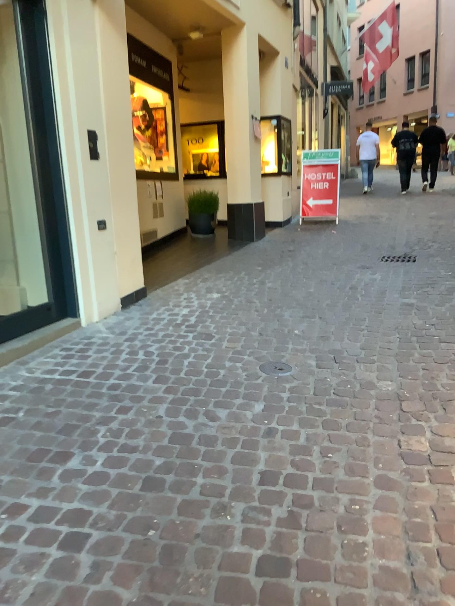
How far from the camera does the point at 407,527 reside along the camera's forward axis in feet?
5.41

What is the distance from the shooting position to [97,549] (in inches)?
62.2

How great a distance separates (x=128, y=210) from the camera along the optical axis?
4.19m

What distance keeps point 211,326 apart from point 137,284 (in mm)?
1048

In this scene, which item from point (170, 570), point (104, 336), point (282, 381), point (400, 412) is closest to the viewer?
point (170, 570)

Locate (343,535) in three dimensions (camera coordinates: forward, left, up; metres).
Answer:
(1.63, -0.38, -0.77)

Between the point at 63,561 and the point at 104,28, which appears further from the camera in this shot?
the point at 104,28

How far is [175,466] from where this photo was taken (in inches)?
79.1

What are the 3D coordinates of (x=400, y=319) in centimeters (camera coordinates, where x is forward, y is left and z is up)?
(365, -126, -17)

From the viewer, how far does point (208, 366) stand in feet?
9.73

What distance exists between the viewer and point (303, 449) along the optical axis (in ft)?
6.88

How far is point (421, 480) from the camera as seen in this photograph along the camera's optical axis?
187 centimetres

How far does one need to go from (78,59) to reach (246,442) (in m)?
2.91

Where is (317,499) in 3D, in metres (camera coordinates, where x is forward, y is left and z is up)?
(1.79, -0.33, -0.73)

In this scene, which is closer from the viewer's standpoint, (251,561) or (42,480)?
(251,561)

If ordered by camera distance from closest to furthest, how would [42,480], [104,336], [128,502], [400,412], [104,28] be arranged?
[128,502] < [42,480] < [400,412] < [104,336] < [104,28]

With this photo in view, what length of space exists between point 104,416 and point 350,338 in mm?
1708

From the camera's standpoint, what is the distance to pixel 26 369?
9.74ft

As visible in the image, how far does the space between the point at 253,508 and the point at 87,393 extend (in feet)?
4.12

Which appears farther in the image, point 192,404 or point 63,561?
point 192,404

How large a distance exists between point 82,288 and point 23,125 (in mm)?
1218

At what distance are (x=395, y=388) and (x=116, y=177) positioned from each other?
266cm

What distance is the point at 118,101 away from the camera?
3984mm
